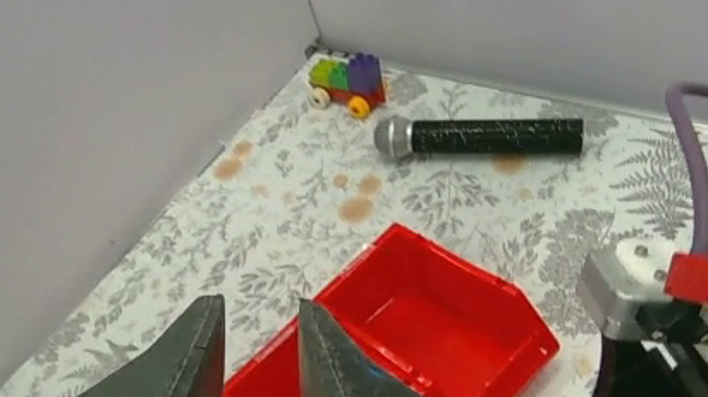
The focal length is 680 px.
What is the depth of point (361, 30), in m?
0.985
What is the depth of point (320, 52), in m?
1.039
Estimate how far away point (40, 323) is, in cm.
81.1
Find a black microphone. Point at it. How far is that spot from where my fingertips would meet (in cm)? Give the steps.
Where the fingertips would meet: pixel (260, 314), depth ~ 14.9 cm
Black microphone: pixel (401, 136), depth ~ 78.6 cm
Ahead = object depth - fingertip depth = 78.6 - 14.9 = 63.7 cm
Right of the fingertips ~ 15.8 cm
Down from the fingertips ~ -13.0 cm
Total distance = sqrt(ahead**2 + right**2 + down**2) = sqrt(63.7**2 + 15.8**2 + (-13.0)**2) = 66.9 cm
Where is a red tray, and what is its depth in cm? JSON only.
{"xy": [439, 322], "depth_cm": 65.8}
